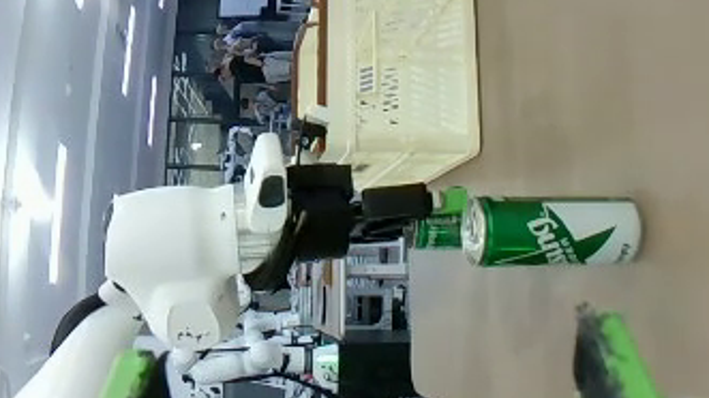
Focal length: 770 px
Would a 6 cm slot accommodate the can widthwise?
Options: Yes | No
Yes
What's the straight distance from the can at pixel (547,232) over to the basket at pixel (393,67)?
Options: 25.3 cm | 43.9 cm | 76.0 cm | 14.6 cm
43.9 cm
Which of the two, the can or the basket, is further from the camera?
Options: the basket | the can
the basket
